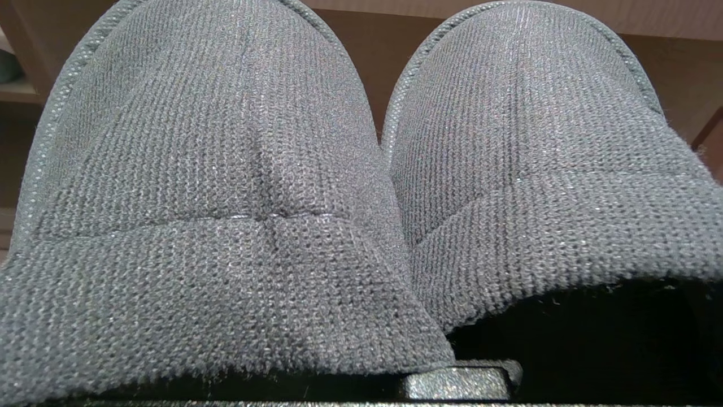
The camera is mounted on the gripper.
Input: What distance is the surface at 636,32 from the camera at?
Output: Looks like 0.562 m.
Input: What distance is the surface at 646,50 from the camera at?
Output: Looks like 0.574 m.
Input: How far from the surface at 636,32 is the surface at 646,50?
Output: Around 0.036 m.
